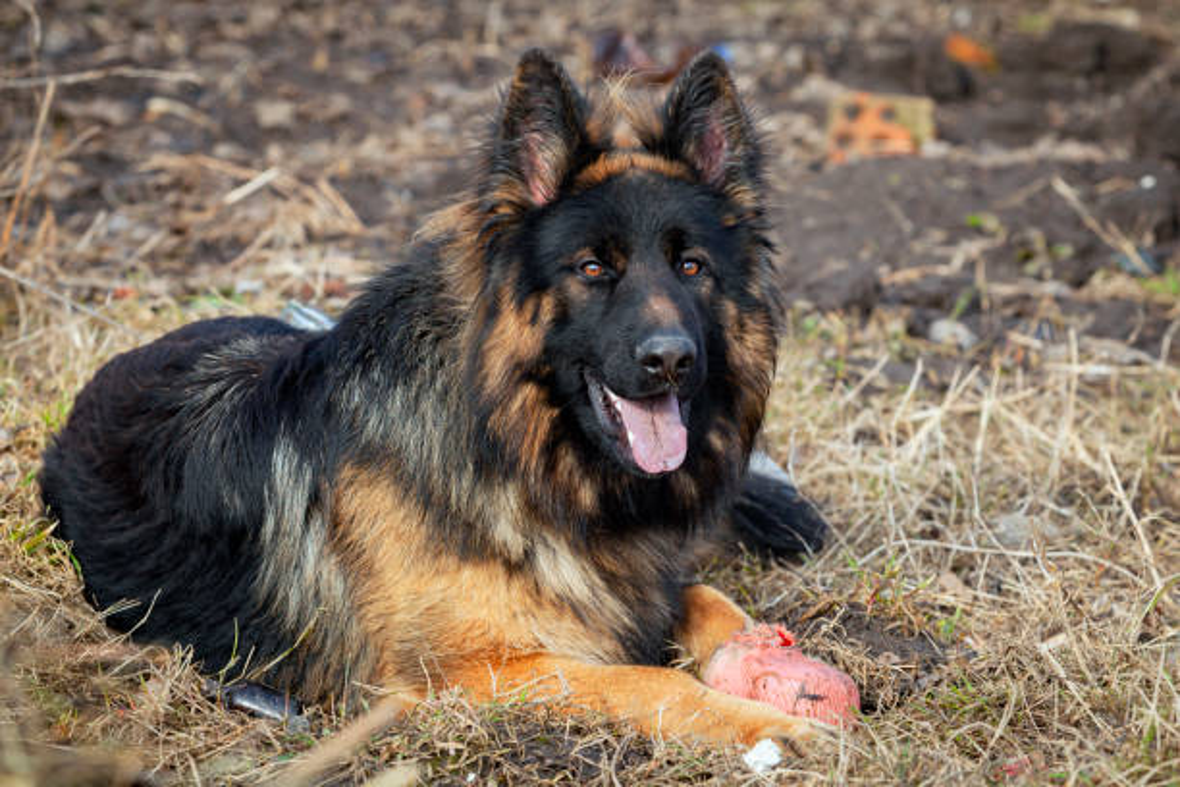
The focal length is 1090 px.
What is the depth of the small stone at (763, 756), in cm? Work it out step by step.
Opposite edges: (748, 769), (779, 746)
Actual span ≈ 11.2 cm
Apparent span = √((779 - 748)² + (769 - 746)²) = 39 px
Depth = focal length · actual span / apparent span = 1090 · 11.2 / 39 = 313.0 cm
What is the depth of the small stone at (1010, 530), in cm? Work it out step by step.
Opposite edges: (992, 530), (1032, 531)
Actual span ≈ 18.3 cm
Apparent span = √((1032 - 992)² + (531 - 530)²) = 40 px
Depth = focal length · actual span / apparent span = 1090 · 18.3 / 40 = 498.7 cm
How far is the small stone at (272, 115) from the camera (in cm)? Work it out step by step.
Opposite edges: (253, 112), (295, 112)
Actual span ≈ 37.8 cm
Apparent span = 295 - 253 = 42 px
Depth = focal length · actual span / apparent span = 1090 · 37.8 / 42 = 981.0 cm
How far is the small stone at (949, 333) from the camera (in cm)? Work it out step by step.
Opposite edges: (927, 328), (977, 339)
Actual span ≈ 31.8 cm
Apparent span = √((977 - 927)² + (339 - 328)²) = 51 px
Depth = focal length · actual span / apparent span = 1090 · 31.8 / 51 = 679.6 cm
